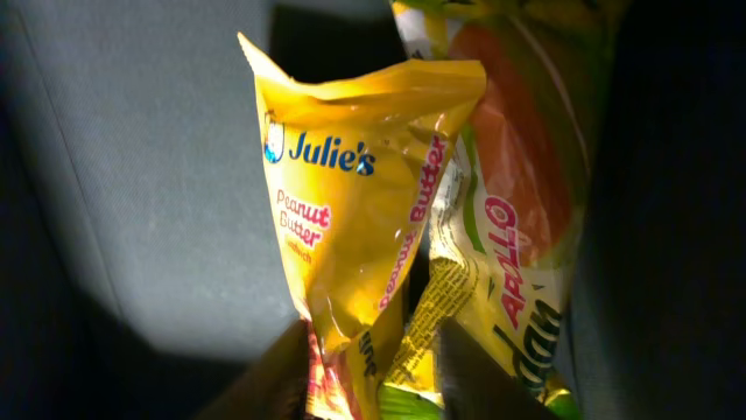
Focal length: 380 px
**Question:** how far r the fingers from the packet located at x=358, y=133
(Unit: millimetres) Roughly is fine. Use a full sentence.
**Answer:** Distance from the claw tips to the packet located at x=358, y=133 is estimated at 53 mm.

